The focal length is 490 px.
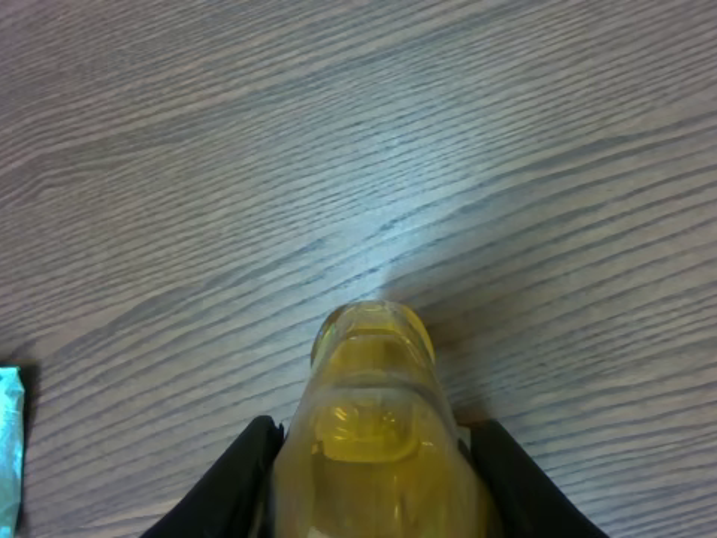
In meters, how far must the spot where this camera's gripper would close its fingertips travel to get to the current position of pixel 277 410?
0.204

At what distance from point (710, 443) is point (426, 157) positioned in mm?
216

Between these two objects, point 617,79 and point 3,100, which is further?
point 3,100

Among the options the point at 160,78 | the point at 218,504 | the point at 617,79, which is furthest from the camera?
the point at 160,78

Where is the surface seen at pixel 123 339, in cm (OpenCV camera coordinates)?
(-14.0, 4.2, 29.9)

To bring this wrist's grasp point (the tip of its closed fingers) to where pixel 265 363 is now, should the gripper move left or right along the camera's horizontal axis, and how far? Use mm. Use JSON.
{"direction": "left", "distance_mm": 60}

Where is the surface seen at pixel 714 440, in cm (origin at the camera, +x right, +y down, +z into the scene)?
(19.0, 9.1, 24.4)

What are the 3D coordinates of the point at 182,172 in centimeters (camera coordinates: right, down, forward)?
(-10.1, -5.6, 28.5)

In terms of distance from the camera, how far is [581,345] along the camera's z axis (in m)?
0.253

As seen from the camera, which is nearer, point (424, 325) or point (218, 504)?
point (218, 504)

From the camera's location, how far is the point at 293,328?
281mm

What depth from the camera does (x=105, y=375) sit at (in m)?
0.303

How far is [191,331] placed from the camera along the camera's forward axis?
29.1 cm

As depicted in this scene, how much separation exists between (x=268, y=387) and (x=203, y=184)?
0.123m

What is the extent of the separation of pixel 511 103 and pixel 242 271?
0.175m

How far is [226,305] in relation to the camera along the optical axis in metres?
0.287

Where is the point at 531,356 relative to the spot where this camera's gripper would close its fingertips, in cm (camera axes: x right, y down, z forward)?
(8.8, 1.3, 16.4)

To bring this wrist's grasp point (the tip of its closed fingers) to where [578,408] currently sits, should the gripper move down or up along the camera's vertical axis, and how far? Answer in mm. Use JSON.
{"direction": "down", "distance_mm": 42}

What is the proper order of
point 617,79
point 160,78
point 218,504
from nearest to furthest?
point 218,504 → point 617,79 → point 160,78

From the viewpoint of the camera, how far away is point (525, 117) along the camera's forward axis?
251 millimetres

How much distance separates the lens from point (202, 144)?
28.2cm

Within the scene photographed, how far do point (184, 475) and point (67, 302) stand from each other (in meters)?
0.126

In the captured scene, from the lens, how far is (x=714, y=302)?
240 millimetres

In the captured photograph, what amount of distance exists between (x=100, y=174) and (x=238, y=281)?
105 millimetres

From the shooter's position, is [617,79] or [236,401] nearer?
[617,79]

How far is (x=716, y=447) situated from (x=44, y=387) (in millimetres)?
390

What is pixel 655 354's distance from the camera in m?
0.247
